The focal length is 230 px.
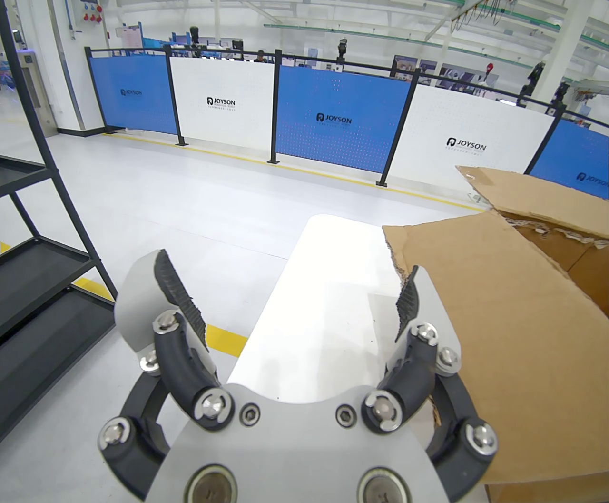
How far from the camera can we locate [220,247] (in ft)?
4.911

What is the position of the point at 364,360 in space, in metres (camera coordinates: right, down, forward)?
(0.077, 0.116, 0.255)

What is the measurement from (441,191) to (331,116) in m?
1.595

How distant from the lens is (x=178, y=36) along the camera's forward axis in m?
3.856

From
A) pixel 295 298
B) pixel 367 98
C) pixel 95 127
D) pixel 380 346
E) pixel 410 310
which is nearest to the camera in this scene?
pixel 410 310

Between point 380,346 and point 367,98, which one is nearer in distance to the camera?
point 380,346

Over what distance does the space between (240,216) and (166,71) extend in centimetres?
258.6

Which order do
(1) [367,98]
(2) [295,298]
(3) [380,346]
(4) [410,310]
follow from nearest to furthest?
(4) [410,310] → (3) [380,346] → (2) [295,298] → (1) [367,98]

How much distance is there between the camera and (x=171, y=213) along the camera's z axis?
5.764ft

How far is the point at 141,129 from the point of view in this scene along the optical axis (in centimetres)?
329.6

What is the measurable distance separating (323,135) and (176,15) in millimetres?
3958

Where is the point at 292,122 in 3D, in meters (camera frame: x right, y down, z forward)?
(-0.039, -1.640, 2.706)

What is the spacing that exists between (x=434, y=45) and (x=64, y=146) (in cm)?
571.3

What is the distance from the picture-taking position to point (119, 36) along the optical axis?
10.816ft

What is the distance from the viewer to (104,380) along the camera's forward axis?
0.806m

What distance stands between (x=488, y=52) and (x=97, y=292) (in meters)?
5.940

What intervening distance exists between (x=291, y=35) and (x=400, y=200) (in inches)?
142.24

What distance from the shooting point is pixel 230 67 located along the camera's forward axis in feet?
8.388

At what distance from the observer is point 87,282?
1.149 meters

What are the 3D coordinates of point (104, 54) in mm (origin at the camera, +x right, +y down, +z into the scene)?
(-2841, -3023, 3022)

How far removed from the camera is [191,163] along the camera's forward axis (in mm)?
2640

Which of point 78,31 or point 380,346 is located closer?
point 380,346

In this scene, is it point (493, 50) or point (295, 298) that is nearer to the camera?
point (295, 298)
